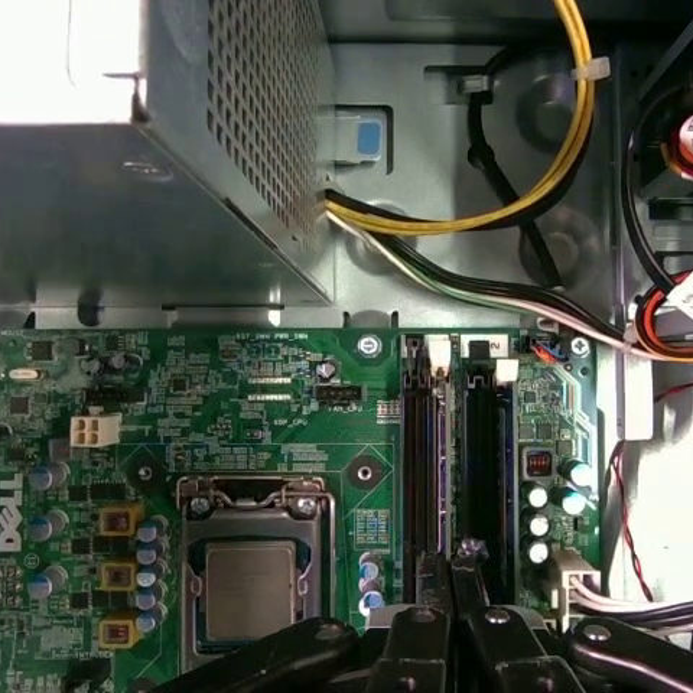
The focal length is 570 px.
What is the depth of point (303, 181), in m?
0.15
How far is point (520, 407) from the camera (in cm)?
19.7
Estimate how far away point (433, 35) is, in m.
0.21
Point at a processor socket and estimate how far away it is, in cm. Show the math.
Location: (250, 579)
Edge pixels: (203, 593), (294, 589)
Size in the image = √((294 − 203)² + (593 − 589)²) = 91 px
Actual size ≈ 3.0 cm
Distance = focal length × actual size / size in the image = 570 × 3.0 / 91 = 18.8 cm
